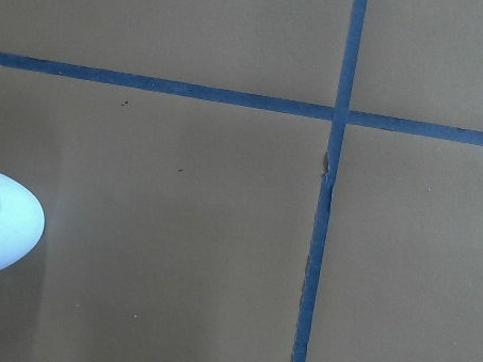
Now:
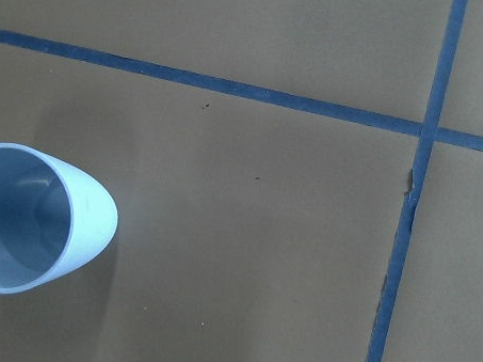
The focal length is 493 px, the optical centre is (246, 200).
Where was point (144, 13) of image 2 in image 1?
[58, 15]
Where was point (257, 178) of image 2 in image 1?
[180, 170]
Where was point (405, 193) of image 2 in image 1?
[322, 176]
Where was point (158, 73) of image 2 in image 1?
[75, 73]
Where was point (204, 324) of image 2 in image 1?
[136, 316]
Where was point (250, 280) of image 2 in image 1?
[178, 269]
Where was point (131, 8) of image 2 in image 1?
[45, 10]
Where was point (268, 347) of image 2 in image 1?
[200, 333]
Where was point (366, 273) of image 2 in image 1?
[290, 255]
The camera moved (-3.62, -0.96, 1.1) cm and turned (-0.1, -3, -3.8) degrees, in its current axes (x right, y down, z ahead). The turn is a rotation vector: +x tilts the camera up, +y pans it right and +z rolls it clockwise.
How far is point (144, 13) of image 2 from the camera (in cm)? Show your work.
Match in image 1: (58, 15)
Lens distortion: small
Corrected for the turn = (58, 15) rotated by (0.1, 3, 3.8) degrees = (99, 6)
Parallax in x = 99 - 144 = -45 px
Pixels from centre = 99 - 246 = -147 px
Depth = (focal length × move right - pixels from centre × move ahead) / parallax = (493 × (-3.62) - (-147) × 1.1) / (-45) = (-1784.66 - (-161.7)) / (-45) = -1622.96 / (-45) = 36.1 cm
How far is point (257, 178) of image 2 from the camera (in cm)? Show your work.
Match in image 1: (180, 170)
Lens distortion: small
Corrected for the turn = (180, 170) rotated by (0.1, 3, 3.8) degrees = (208, 166)
Parallax in x = 208 - 257 = -49 px
Pixels from centre = 208 - 246 = -38 px
Depth = (focal length × move right - pixels from centre × move ahead) / parallax = (493 × (-3.62) - (-38) × 1.1) / (-49) = (-1784.66 - (-41.8)) / (-49) = -1742.86 / (-49) = 35.6 cm
